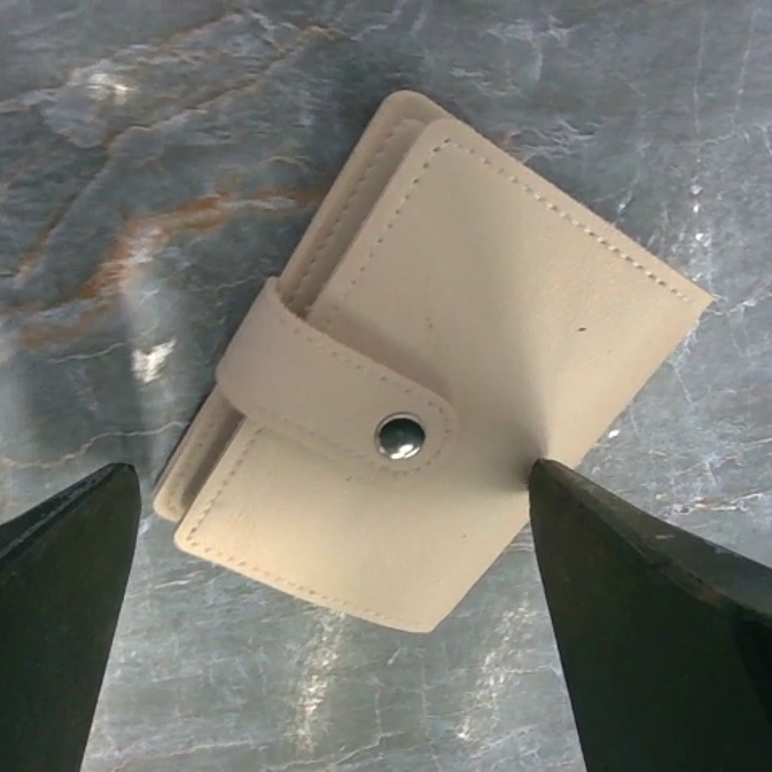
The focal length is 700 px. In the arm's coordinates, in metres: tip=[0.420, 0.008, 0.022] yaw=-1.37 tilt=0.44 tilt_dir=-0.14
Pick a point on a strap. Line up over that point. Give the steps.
Strap: pixel (303, 386)
Spot straight below the gripper: (331, 475)
Offset right in the image ≈ -0.006 m
Offset up in the image ≈ 0.025 m
Image right, in the arm's axes = (cos(yaw), sin(yaw)) = (cos(-1.37), sin(-1.37)) = (0.199, -0.980)
Image up, in the arm's axes = (-sin(yaw), cos(yaw)) = (0.980, 0.199)
Move = offset right × image right + offset up × image up = -0.006 × (0.199, -0.980) + 0.025 × (0.980, 0.199) = (0.023, 0.011) m
Goal = tip + move = (0.420, 0.008) + (0.023, 0.011) = (0.443, 0.019) m
Length of the move = √(0.023² + 0.011²) = 0.025 m
Already lined up (within 0.02 m)? 0.025 ≥ 0.02, so no
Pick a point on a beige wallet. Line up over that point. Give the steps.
Beige wallet: pixel (459, 330)
Spot straight below the gripper: (331, 475)
Offset right in the image ≈ 0.024 m
Offset up in the image ≈ 0.033 m
Image right, in the arm's axes = (cos(yaw), sin(yaw)) = (cos(-1.37), sin(-1.37)) = (0.199, -0.980)
Image up, in the arm's axes = (-sin(yaw), cos(yaw)) = (0.980, 0.199)
Move = offset right × image right + offset up × image up = 0.024 × (0.199, -0.980) + 0.033 × (0.980, 0.199) = (0.037, -0.017) m
Goal = tip + move = (0.420, 0.008) + (0.037, -0.017) = (0.457, -0.009) m
Length of the move = √(0.037² + (-0.017)²) = 0.041 m
Already lined up (within 0.02 m)? 0.041 ≥ 0.02, so no
